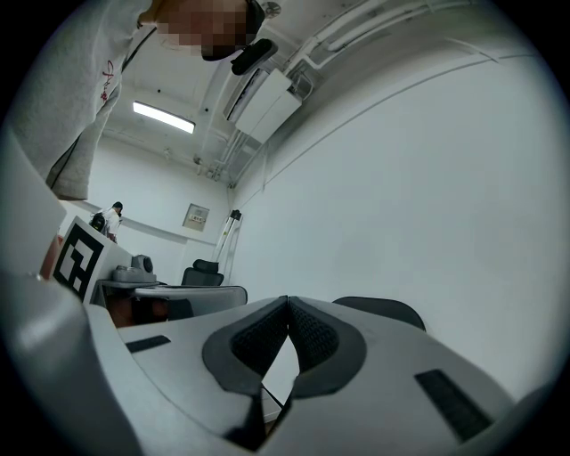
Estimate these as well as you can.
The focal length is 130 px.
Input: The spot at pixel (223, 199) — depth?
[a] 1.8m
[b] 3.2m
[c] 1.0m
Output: b
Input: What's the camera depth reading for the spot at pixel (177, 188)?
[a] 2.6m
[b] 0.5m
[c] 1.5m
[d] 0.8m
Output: a
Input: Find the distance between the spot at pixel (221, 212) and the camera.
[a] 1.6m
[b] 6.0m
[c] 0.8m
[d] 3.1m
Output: d
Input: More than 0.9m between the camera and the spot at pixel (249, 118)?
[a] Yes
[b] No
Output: a
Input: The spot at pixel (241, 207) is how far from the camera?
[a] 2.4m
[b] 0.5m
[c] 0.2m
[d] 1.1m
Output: a
